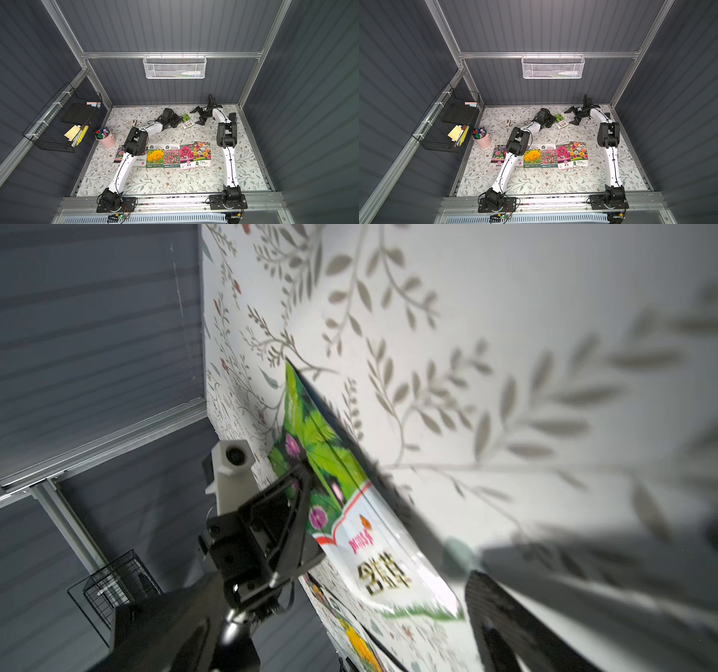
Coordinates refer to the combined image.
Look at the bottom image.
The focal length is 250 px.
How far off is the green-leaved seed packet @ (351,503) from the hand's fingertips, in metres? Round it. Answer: 0.05 metres.
